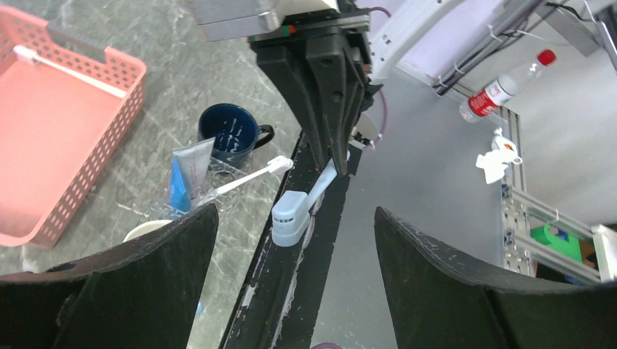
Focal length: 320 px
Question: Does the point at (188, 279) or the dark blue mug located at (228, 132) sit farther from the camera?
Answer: dark blue mug located at (228, 132)

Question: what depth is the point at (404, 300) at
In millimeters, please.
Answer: 104

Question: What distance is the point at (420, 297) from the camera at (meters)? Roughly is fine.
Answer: 0.09

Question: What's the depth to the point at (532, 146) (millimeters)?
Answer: 1127

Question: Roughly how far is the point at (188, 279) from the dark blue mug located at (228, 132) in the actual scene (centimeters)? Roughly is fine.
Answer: 45

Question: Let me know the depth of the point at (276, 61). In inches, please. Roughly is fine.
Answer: 8

